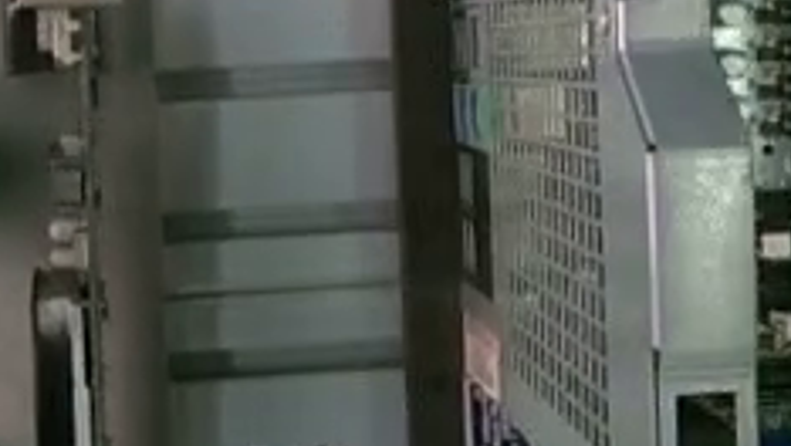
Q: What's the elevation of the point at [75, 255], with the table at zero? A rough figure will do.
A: around 8 centimeters
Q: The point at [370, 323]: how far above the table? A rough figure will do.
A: around 0 centimeters
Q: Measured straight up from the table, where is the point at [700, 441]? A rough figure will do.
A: around 16 centimeters
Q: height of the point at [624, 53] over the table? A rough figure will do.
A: around 15 centimeters
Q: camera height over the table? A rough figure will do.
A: around 37 centimeters
